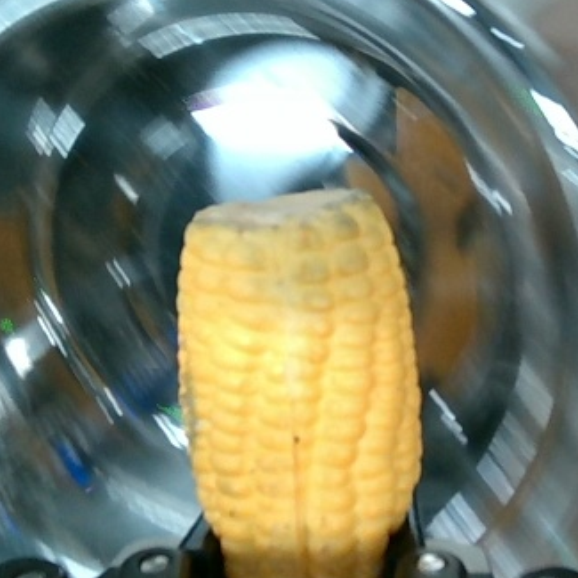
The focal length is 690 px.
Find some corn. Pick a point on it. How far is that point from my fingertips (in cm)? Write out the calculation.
Where the fingertips would meet: pixel (322, 512), depth ≈ 16.4 cm
Corn: pixel (301, 401), depth ≈ 11.4 cm
Forward = object depth − fingertip depth = 11.4 − 16.4 = -5.0 cm
Right of the fingertips ≈ 0.0 cm
Down from the fingertips ≈ -3.7 cm
Straight-line distance = √(forward² + right² + down²) = √((-5.0)² + 0.0² + (-3.7)²) = 6.2 cm
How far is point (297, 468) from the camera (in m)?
0.116
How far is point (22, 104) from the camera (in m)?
0.218
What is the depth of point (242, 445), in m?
0.117
